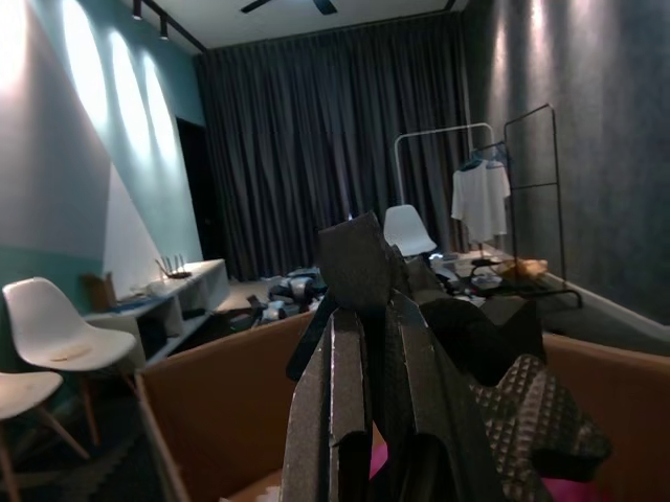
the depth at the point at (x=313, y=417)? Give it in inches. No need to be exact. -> 3 in.
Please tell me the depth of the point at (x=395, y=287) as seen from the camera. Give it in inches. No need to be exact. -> 4 in.
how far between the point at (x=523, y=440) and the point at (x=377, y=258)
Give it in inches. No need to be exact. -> 2 in.
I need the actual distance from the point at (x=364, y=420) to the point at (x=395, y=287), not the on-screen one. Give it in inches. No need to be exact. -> 2 in.
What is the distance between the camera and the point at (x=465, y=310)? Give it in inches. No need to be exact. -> 5 in.
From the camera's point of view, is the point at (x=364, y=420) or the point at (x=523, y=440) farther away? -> The point at (x=523, y=440).
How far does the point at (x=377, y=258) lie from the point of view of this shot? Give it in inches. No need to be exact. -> 4 in.
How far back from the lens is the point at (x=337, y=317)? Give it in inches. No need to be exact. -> 4 in.
